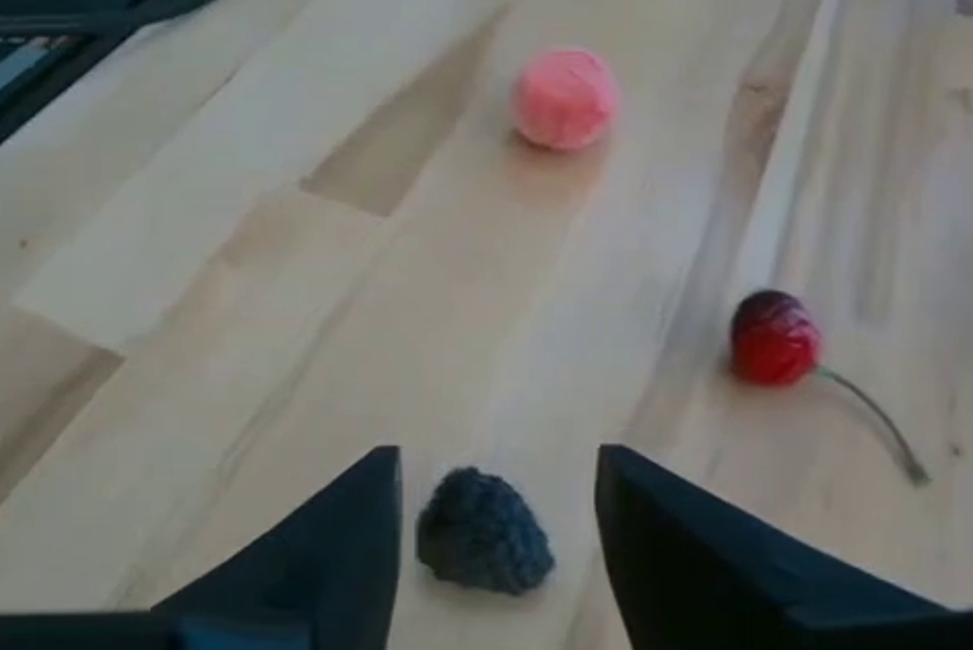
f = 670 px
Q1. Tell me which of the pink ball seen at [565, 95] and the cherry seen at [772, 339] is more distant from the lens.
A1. The pink ball.

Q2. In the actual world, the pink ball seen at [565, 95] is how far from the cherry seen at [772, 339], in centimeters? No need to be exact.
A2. Approx. 9 cm.

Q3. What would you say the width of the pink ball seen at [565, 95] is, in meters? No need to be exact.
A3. Approx. 0.03 m.

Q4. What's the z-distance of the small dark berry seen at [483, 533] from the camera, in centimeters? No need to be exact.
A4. Approx. 13 cm.

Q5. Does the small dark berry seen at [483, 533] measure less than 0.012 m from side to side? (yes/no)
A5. No.

